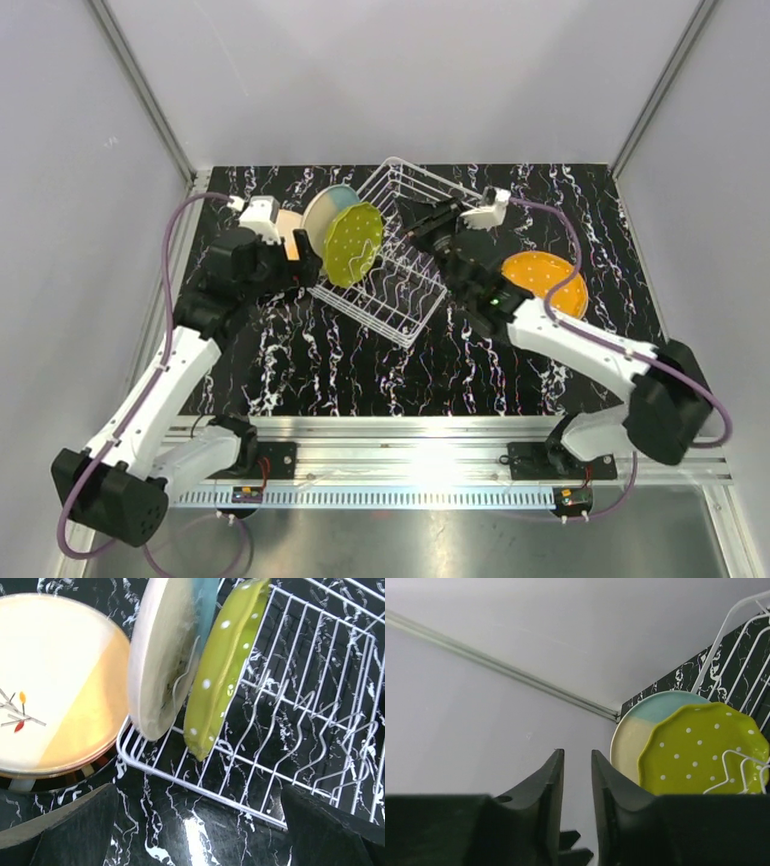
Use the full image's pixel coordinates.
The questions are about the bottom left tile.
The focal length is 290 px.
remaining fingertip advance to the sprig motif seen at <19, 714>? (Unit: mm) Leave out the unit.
138
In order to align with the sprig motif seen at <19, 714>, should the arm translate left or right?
left
